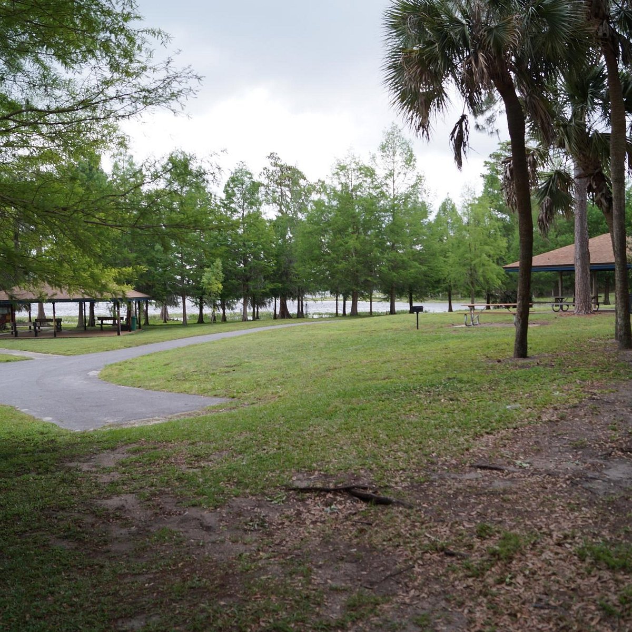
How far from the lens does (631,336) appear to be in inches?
471

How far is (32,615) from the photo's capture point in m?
3.44

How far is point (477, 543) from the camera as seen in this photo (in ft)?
13.8

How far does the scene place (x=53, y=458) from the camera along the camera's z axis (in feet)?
23.7

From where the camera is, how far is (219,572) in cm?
394

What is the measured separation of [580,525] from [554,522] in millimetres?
184

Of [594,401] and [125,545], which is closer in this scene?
[125,545]

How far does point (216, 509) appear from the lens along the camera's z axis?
5152mm

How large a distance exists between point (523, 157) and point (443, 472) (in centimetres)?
809

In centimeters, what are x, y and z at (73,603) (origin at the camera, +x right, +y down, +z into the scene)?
(-156, 185, 357)

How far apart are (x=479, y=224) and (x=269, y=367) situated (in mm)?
32134

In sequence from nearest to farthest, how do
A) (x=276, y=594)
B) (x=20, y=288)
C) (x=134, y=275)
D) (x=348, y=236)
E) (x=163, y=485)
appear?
(x=276, y=594) → (x=163, y=485) → (x=20, y=288) → (x=134, y=275) → (x=348, y=236)

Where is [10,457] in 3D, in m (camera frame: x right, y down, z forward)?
(-4.06, 1.88, 7.37)

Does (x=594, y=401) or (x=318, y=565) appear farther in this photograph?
(x=594, y=401)

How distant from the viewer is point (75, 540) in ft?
15.1

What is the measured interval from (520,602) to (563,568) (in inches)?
21.4

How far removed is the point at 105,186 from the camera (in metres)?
6.64

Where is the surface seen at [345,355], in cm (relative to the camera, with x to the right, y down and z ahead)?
(85, 113, 1581)

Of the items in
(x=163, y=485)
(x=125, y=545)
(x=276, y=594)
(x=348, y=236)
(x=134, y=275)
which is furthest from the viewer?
(x=348, y=236)

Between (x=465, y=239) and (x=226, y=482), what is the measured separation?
3978 centimetres

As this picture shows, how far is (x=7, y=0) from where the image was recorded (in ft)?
18.3

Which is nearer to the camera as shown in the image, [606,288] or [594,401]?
[594,401]

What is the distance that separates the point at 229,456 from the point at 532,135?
38.0ft
